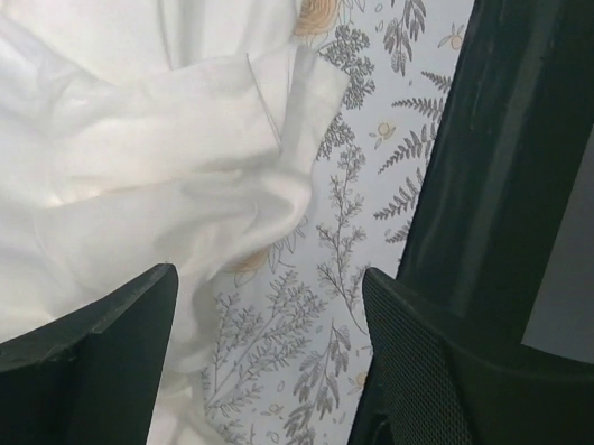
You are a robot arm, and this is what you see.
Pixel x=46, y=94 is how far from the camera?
20 cm or so.
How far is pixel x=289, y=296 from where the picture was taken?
29 cm from the camera.
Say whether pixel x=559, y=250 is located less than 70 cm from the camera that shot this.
yes
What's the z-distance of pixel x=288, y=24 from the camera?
Estimated at 23 cm.
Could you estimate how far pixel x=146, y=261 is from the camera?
Pixel x=146, y=261 sits about 22 cm away.
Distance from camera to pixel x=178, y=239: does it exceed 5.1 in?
yes
